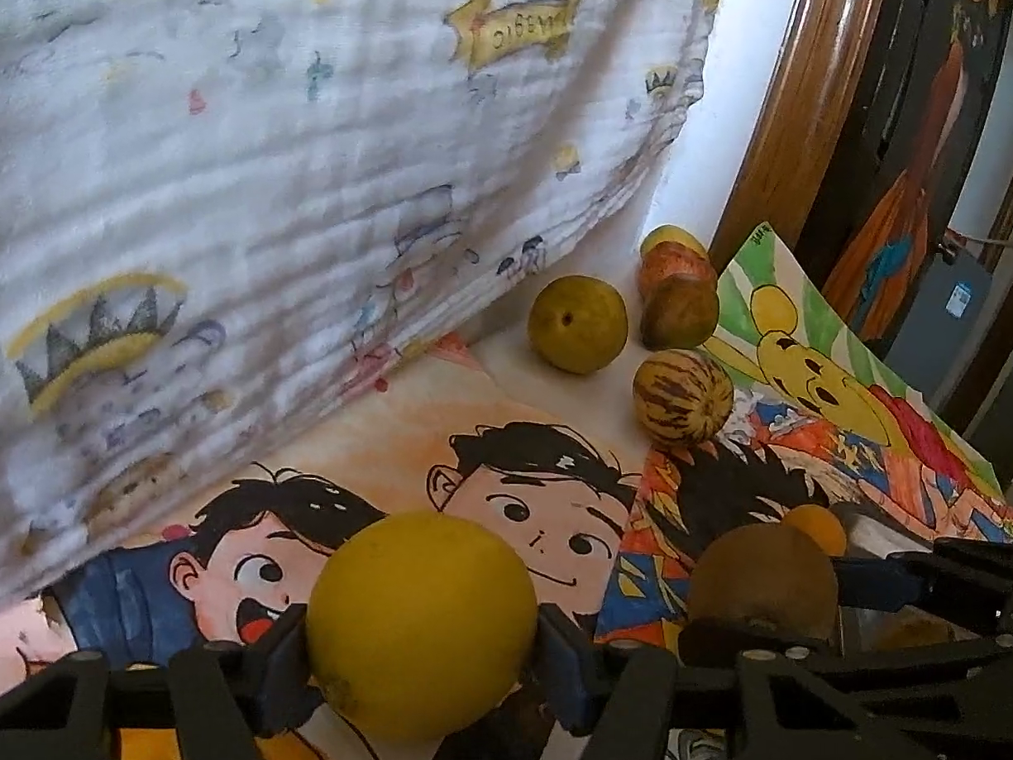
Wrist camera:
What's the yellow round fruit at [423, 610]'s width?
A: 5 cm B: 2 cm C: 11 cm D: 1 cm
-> A
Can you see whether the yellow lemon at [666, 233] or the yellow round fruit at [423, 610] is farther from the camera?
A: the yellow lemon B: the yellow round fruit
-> A
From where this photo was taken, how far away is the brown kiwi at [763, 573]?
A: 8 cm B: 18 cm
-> B
